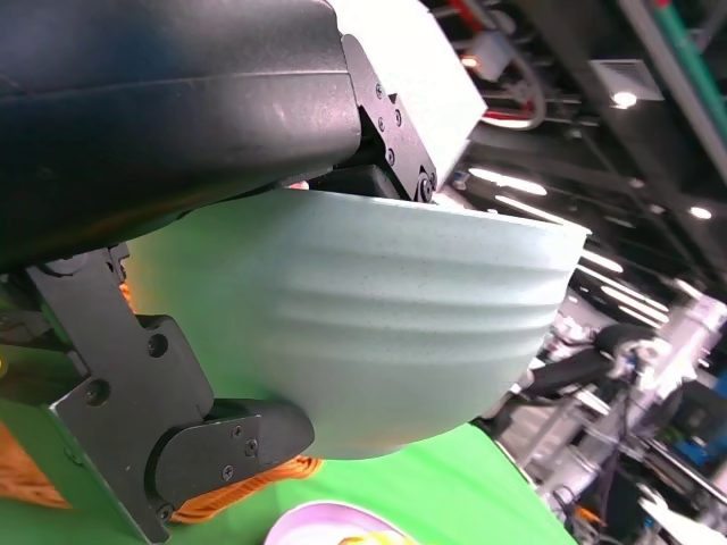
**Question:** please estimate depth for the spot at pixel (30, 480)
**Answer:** 0.240 m

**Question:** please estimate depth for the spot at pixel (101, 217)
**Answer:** 0.069 m

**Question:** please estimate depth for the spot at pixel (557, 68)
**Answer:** 4.290 m

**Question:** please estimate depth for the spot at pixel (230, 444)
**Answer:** 0.113 m

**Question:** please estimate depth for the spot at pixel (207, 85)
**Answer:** 0.073 m

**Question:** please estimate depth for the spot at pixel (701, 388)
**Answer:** 2.712 m

